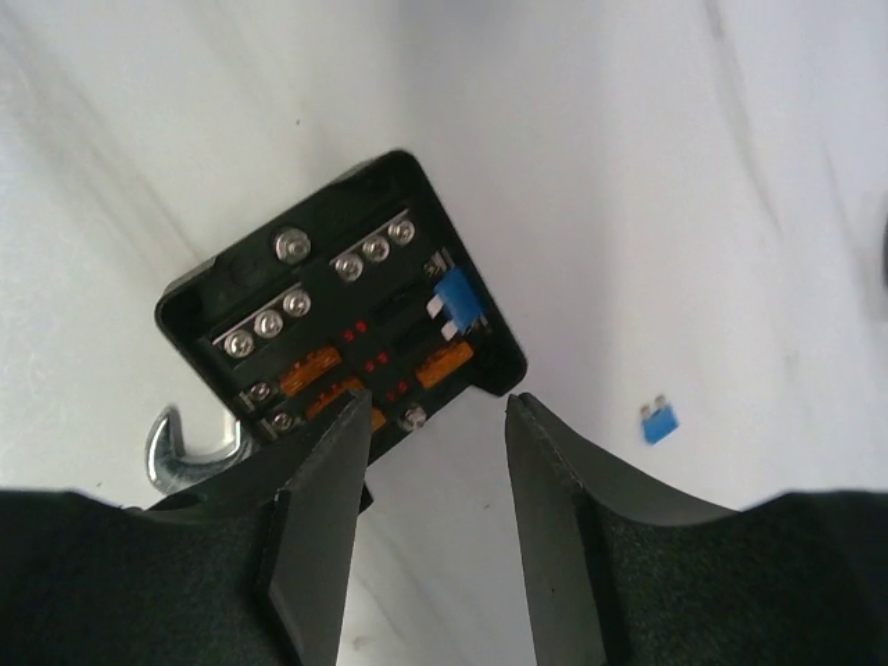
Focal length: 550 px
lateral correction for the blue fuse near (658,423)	right
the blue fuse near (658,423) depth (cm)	26
